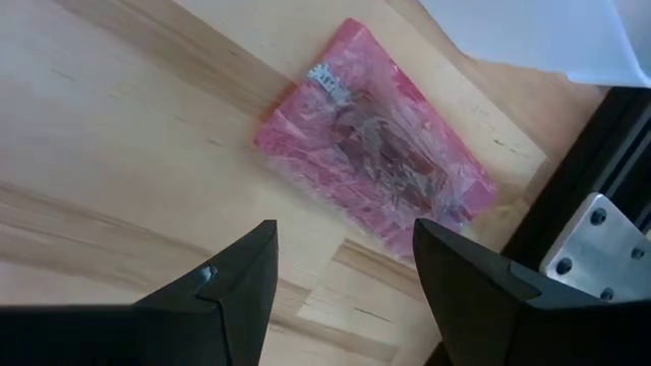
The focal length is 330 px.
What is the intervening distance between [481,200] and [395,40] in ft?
0.30

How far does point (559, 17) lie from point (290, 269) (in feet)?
0.41

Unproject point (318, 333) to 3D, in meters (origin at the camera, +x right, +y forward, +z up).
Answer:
(-0.003, 0.162, -0.075)

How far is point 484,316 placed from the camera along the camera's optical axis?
73mm

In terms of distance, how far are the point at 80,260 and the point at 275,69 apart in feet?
0.32

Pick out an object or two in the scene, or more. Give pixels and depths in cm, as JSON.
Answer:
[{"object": "pink-red packet", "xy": [376, 167], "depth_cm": 14.1}]

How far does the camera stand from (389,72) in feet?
0.43

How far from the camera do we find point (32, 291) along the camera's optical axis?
4.55 inches

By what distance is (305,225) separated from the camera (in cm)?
14.1

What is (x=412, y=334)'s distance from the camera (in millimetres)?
183

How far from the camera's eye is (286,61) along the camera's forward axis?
119 mm

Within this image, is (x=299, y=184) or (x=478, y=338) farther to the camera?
(x=299, y=184)

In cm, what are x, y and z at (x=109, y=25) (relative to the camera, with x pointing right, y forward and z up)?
(-6.5, 10.0, 4.7)

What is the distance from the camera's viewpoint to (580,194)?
6.65 inches

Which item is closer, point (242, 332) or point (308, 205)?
point (242, 332)

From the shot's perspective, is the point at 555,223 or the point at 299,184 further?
the point at 555,223

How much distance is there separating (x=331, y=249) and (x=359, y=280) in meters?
0.02

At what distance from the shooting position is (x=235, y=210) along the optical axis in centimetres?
13.0
